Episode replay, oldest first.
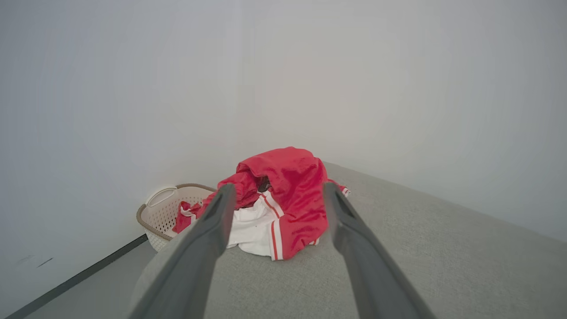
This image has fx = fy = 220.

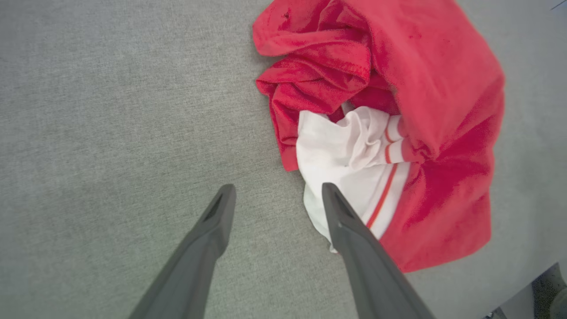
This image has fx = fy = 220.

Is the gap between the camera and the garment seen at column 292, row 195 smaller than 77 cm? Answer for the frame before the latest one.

Yes

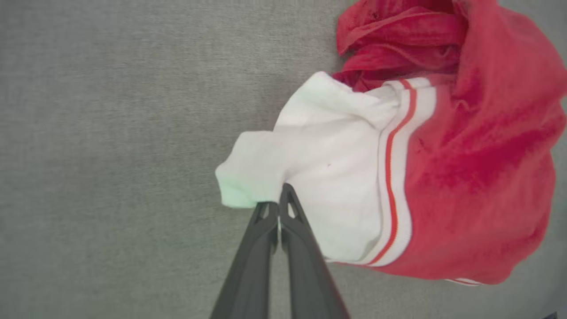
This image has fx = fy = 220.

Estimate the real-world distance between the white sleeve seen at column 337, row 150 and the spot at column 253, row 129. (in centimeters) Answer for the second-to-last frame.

Straight line: 6.9 cm.

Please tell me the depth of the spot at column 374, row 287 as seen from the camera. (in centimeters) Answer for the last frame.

18.1 cm or so.

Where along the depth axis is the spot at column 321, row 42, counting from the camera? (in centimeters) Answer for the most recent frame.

That's 18.5 cm.

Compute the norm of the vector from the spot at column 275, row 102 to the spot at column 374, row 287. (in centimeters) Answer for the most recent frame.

Straight line: 17.5 cm.

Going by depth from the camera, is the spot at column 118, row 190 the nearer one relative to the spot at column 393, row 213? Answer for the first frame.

No

